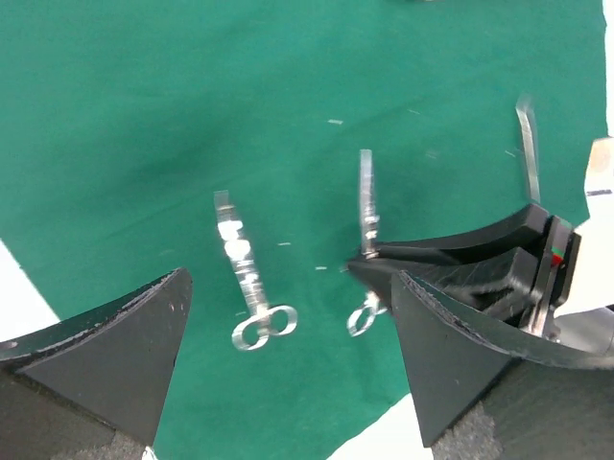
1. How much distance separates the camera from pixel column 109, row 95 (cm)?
It's roughly 23.8 centimeters from the lens.
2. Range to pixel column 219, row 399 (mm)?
Its depth is about 316 millimeters.
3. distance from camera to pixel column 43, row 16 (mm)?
Approximately 217 millimeters.
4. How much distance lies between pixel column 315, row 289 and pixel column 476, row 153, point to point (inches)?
8.3 inches
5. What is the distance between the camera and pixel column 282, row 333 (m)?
Maybe 0.325 meters.
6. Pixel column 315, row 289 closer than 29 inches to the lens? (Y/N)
Y
